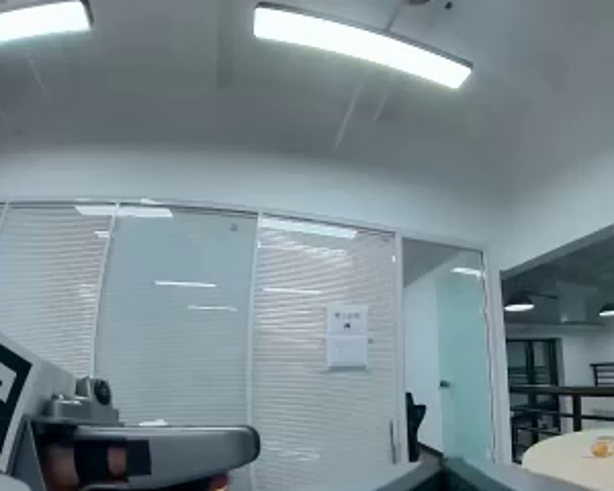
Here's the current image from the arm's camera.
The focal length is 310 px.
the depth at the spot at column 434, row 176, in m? 2.92 m.
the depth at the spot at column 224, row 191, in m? 2.68 m.
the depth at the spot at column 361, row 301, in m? 2.38 m.
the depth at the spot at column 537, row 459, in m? 0.88 m.
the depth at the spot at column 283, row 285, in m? 2.39 m.
